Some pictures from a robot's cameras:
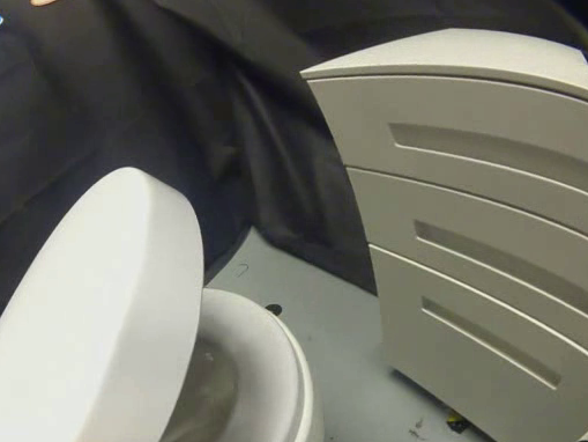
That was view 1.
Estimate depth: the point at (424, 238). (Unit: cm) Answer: I'd estimate 38.8cm.
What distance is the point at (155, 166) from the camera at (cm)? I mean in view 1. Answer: About 101.9cm.
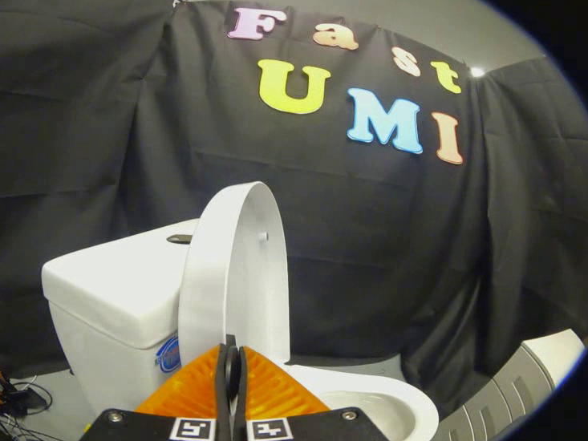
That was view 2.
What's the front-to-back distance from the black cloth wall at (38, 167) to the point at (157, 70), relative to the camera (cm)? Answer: By about 38.8cm.
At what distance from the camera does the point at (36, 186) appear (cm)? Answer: Roughly 49.8cm.
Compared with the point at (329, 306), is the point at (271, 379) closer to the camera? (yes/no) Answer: Yes
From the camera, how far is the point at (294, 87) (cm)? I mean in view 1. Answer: Maybe 91.7cm.
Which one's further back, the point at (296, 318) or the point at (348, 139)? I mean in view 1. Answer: The point at (296, 318), by depth.
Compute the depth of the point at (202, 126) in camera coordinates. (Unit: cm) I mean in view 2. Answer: 95.0cm from the camera.
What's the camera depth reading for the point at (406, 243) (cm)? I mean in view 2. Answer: The camera is 106.4cm from the point at (406, 243).
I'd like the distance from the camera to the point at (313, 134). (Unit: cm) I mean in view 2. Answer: Approximately 103.1cm.
